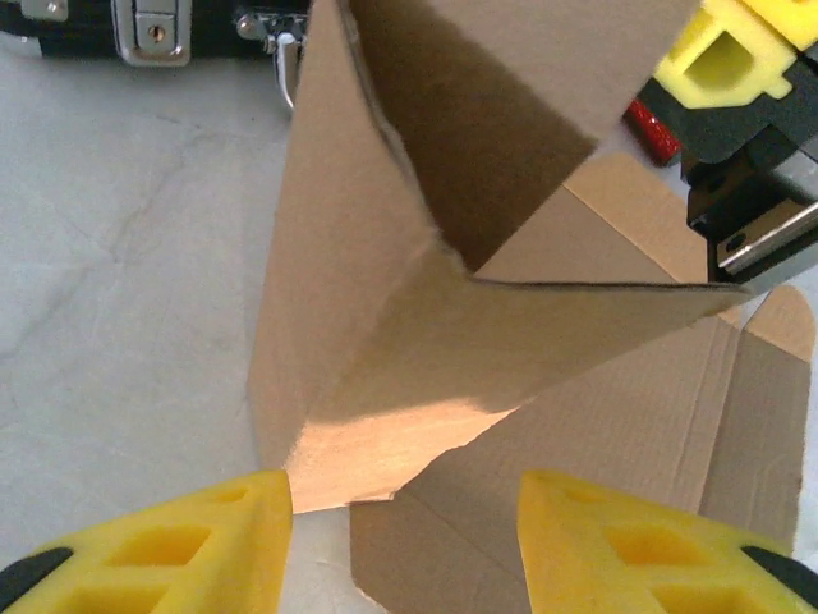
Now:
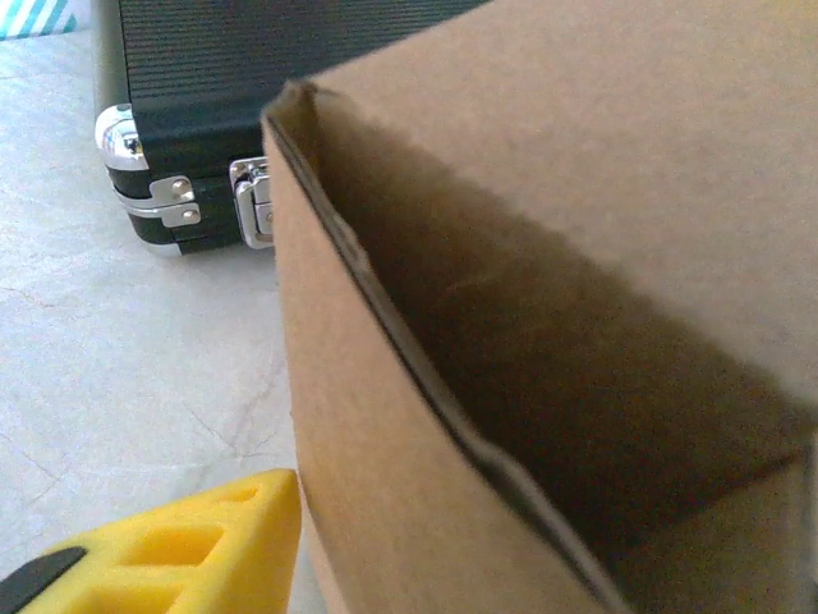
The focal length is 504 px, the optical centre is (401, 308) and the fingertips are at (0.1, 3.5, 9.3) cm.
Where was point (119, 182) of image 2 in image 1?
out of view
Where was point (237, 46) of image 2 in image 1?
out of view
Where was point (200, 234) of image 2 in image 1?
[65, 34]
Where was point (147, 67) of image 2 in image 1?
out of view
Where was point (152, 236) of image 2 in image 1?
[7, 24]
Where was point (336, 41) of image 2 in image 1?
out of view
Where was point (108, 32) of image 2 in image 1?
out of view
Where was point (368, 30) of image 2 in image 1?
out of view
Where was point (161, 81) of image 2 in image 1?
out of view
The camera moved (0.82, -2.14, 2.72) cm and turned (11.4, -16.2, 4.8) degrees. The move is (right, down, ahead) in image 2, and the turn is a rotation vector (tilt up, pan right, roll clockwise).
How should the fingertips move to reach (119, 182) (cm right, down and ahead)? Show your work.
In image 1: out of view, so can't triangulate
Depth by eye ≈ 17.0 cm
Right of the camera = (x - centre x) · depth / focal length = (119 - 401) · 17.0 / 504 = -9.5 cm
Down from the camera = (y - centre y) · depth / focal length = (182 - 308) · 17.0 / 504 = -4.2 cm
Offset = (right, down, depth) - fingertips = (-9.5, -4.2, 17.0) - (0.1, 3.5, 9.3) = (-9.6, -7.7, 7.7) cm
Between the fingers? no
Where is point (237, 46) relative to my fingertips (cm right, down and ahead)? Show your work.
In image 1: out of view, so can't triangulate
Depth by eye ≈ 19.0 cm
Right of the camera ≈ -6.3 cm
Down from the camera ≈ -10.0 cm
Offset = (right, down, depth) - fingertips = (-6.3, -10.0, 19.0) - (0.1, 3.5, 9.3) = (-6.4, -13.5, 9.7) cm
Between the fingers? no
